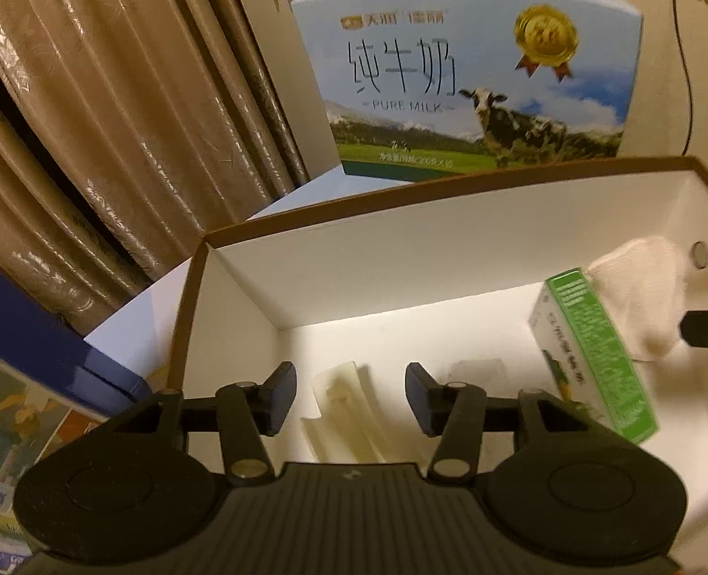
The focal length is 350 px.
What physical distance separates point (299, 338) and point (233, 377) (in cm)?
8.3

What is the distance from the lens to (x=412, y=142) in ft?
0.98

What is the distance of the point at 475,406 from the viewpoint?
0.09 meters

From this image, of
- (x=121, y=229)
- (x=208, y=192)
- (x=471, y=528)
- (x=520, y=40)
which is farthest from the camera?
(x=208, y=192)

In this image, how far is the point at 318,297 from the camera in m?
0.24

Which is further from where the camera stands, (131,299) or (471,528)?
(131,299)

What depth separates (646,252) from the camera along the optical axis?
0.523ft

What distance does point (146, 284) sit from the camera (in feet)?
4.21

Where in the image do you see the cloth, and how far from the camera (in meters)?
(646, 297), 0.161 meters

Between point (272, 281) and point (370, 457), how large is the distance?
12.8 centimetres

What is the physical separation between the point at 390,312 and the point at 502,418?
176 millimetres

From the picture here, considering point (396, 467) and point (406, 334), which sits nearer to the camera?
point (396, 467)

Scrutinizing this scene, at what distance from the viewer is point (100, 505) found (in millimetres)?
40

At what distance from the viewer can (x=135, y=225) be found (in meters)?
1.10

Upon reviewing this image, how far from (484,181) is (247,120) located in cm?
106.5

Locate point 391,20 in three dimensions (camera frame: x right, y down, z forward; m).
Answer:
(0.029, -0.203, 0.203)

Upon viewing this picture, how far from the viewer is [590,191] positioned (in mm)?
165

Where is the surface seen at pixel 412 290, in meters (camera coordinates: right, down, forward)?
(0.041, 0.002, 0.241)
